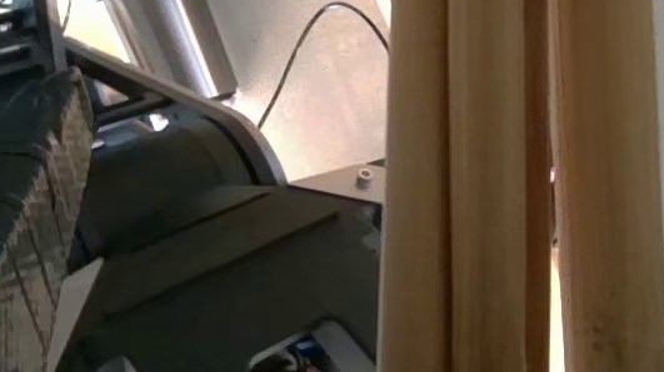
- point (146,323) z-depth: 44 cm
- point (284,15) depth beyond point (318,242): 100 cm
- viewer distance to point (190,31): 151 cm
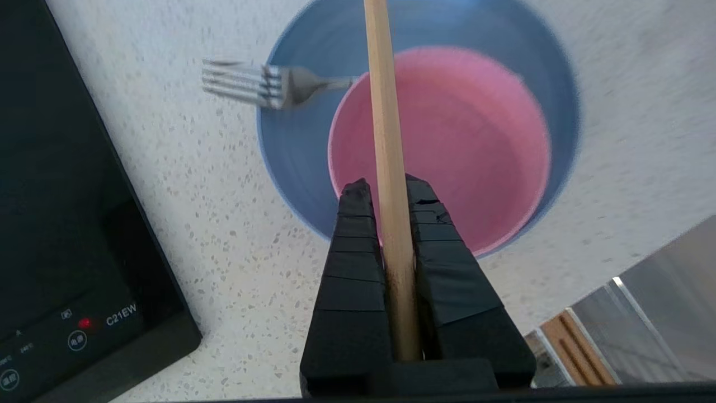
- the light-blue plate at (291,139) z-depth: 24 cm
- viewer distance to point (36,313): 23 cm
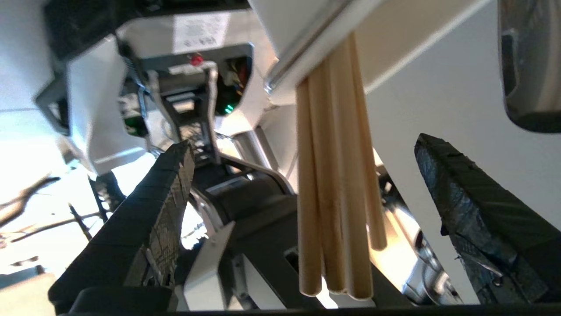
- point (37,77) z-depth: 73 cm
- viewer distance to the thin light-brown wooden chopsticks at (335,193): 10 cm
